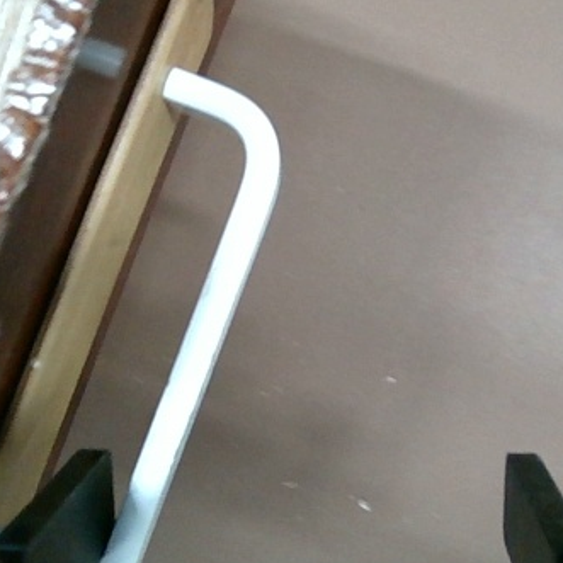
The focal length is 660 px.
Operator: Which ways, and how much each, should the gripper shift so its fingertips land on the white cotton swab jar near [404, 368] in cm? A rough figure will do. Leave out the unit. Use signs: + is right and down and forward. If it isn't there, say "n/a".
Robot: n/a
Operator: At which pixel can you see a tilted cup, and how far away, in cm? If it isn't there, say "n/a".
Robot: n/a
